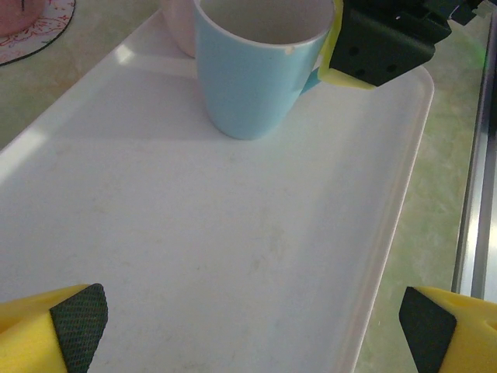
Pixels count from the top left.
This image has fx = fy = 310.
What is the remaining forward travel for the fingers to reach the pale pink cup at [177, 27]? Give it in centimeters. 21.8 centimeters
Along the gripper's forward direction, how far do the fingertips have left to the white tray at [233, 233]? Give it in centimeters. 10.5 centimeters
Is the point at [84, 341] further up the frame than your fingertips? no
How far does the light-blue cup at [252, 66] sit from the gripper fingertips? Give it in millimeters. 122 millimeters
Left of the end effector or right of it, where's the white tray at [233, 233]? left
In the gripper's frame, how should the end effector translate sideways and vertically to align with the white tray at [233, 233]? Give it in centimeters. left 1.4 centimeters, then down 6.3 centimeters
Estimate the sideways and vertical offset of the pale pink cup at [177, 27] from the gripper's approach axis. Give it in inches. left 2.6 inches, then up 2.5 inches
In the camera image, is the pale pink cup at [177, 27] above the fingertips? yes
